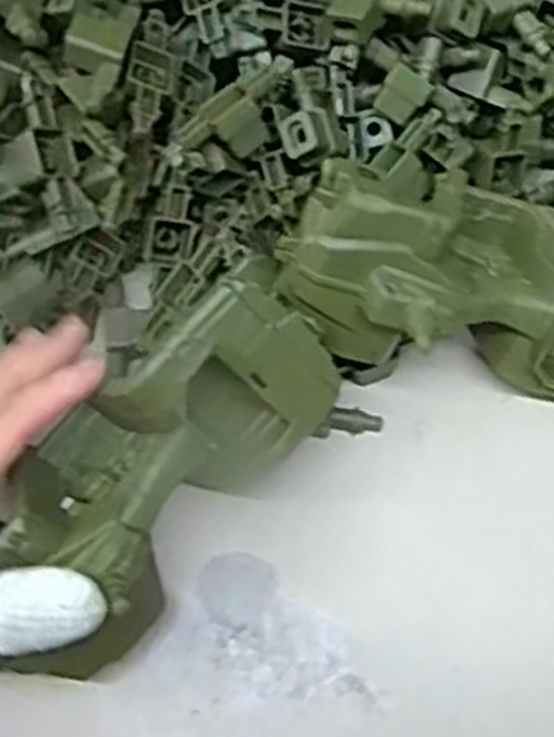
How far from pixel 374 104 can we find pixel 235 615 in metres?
0.247

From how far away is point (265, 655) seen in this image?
41.6 centimetres

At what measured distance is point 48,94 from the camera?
16.92 inches

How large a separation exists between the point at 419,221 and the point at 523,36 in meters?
0.149

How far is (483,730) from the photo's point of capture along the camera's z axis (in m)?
0.399

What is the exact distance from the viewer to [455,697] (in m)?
0.403

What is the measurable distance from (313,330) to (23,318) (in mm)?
132

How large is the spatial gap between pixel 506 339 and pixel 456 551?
0.327 feet

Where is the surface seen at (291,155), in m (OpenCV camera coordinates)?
(0.007, -0.097, 0.434)

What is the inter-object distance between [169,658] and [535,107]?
310mm

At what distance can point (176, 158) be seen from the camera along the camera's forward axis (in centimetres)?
41.9

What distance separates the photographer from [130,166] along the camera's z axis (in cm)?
44.3

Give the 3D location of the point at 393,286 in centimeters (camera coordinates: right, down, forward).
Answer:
(4.6, -3.3, 37.3)

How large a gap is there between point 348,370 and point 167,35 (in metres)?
0.176

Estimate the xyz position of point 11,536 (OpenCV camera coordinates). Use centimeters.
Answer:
(-9.6, 6.1, 35.4)

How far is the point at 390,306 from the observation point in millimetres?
373

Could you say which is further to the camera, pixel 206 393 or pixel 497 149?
pixel 497 149

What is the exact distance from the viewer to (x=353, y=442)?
0.448m

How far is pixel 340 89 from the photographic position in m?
0.451

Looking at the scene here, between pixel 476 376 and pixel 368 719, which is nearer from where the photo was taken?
pixel 368 719
